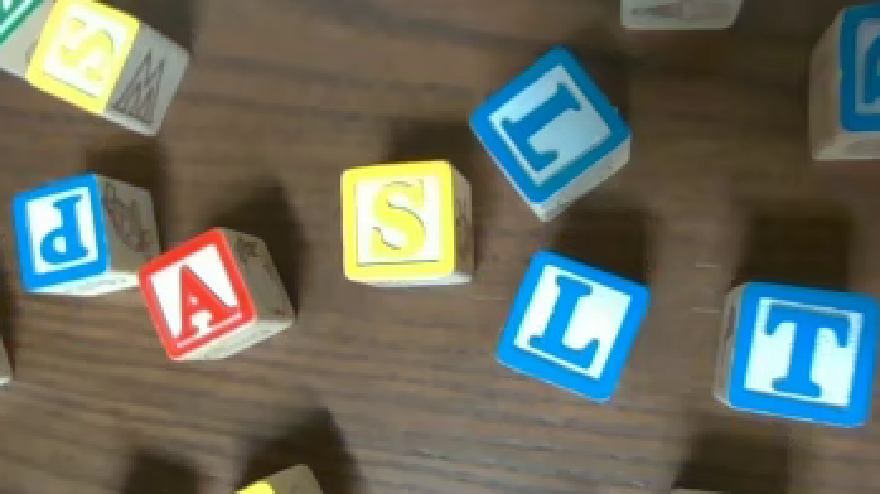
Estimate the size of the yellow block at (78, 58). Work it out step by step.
Actual size ≈ 3.0 cm
Edge pixels: (61, 99), (102, 4)
Size in pixels = sqrt((102 - 61)^2 + (99 - 4)^2) = 103 px
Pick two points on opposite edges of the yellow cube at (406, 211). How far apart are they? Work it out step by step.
Actual size ≈ 3.2 cm
Edge pixels: (405, 165), (410, 286)
Size in pixels = sqrt((410 - 405)^2 + (286 - 165)^2) = 121 px
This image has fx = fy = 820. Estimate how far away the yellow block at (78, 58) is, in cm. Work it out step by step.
Depth = focal length * actual size / size in pixels = 820 * 3.0 / 103 = 23.9 cm
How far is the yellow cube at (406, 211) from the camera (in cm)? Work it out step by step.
Depth = focal length * actual size / size in pixels = 820 * 3.2 / 121 = 21.7 cm
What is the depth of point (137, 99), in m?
0.250
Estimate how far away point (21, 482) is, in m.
0.275
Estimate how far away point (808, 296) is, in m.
0.188
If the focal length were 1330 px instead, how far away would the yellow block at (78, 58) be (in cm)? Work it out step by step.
Depth = focal length * actual size / size in pixels = 1330 * 3.0 / 103 = 38.7 cm
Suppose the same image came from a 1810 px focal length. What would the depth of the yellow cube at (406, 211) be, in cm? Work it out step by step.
Depth = focal length * actual size / size in pixels = 1810 * 3.2 / 121 = 47.9 cm
